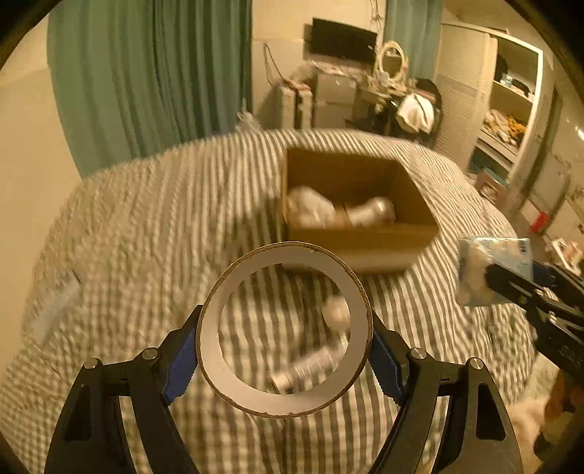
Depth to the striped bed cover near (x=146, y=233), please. About 14.8 in.
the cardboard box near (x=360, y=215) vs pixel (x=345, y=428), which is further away The cardboard box near (x=360, y=215).
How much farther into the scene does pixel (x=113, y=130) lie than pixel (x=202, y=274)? About 21.5 in.
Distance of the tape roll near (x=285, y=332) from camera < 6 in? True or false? False.
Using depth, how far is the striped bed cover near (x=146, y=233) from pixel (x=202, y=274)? About 6.1 in.
